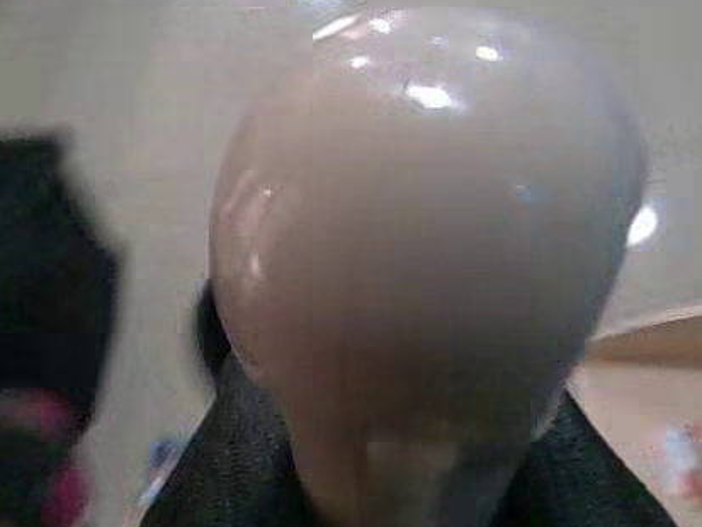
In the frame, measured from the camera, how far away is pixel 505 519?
2.76 inches

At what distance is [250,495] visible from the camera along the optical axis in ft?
0.205

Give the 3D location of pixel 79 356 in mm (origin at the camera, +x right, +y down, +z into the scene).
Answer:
(-334, 114, 827)

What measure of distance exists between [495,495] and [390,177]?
0.100ft

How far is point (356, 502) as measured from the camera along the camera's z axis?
60mm

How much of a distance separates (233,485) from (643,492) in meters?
0.040

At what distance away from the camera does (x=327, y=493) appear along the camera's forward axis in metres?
0.061

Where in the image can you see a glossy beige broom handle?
(424, 289)

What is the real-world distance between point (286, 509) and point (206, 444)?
1.3 centimetres

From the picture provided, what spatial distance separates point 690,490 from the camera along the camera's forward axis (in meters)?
0.619

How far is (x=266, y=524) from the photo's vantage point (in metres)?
0.061

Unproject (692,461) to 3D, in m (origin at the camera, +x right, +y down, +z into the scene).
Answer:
(0.310, 0.180, 0.629)

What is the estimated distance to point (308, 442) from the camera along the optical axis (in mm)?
59

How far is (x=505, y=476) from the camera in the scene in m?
0.063

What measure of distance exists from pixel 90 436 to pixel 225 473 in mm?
881
